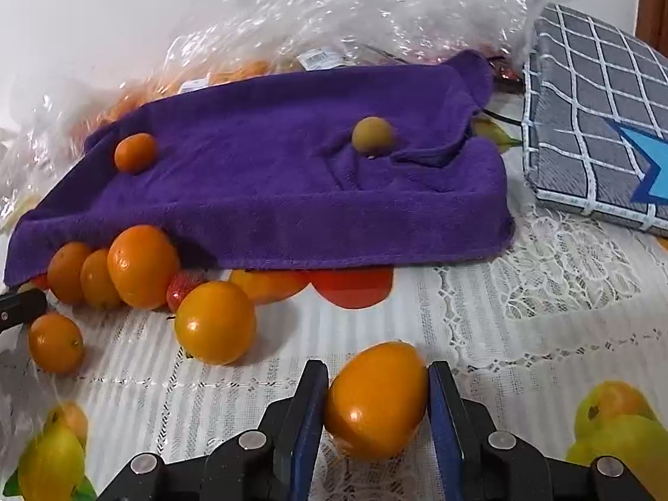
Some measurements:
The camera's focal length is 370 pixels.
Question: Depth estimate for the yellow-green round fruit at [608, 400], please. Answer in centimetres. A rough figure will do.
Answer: 12 cm

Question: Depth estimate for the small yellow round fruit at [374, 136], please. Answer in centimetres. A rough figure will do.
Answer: 22 cm

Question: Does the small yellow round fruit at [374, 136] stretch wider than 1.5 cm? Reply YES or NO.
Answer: YES

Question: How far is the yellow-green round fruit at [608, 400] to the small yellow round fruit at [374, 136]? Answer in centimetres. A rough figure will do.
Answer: 20 cm

